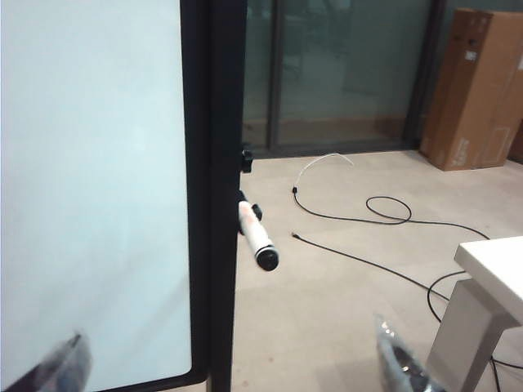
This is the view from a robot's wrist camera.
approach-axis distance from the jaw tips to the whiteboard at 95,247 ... 0.146 m
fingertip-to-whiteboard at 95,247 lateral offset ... 0.118 m to the left
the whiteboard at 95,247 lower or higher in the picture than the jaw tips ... higher
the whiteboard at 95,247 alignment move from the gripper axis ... 0.118 m to the left / 0.091 m down
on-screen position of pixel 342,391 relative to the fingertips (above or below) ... below
